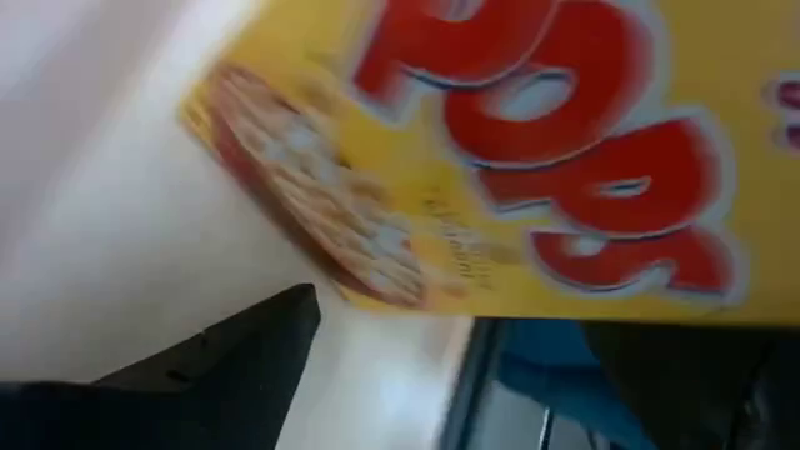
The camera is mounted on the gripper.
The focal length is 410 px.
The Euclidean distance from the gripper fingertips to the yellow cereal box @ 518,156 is 5.7 cm.
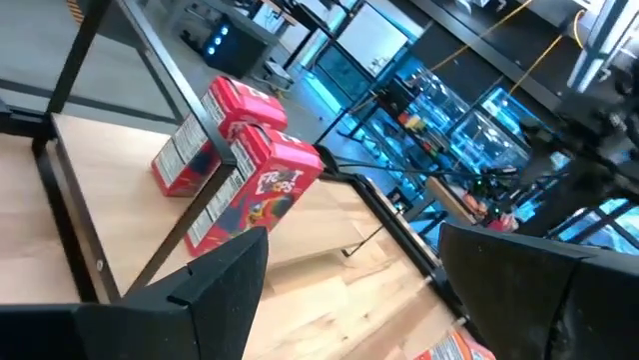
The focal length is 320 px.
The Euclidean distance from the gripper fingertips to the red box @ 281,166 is 14.8 cm.
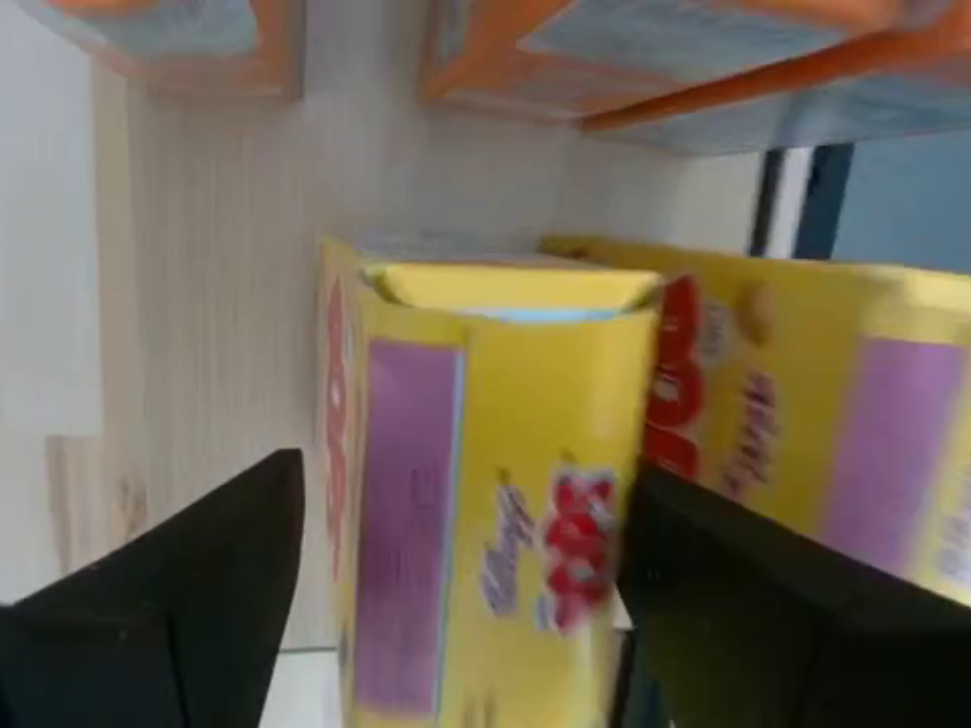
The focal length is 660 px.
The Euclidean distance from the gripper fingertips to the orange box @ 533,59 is 7.8 cm.
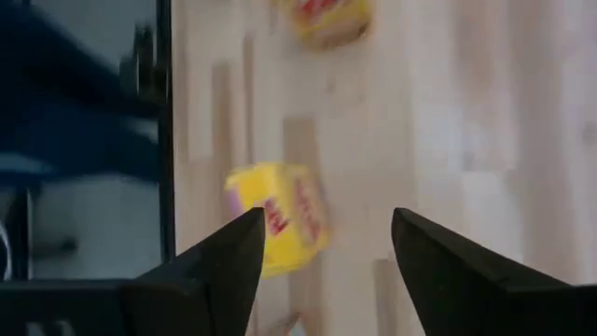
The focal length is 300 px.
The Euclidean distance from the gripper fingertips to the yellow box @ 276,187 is 10.1 cm.
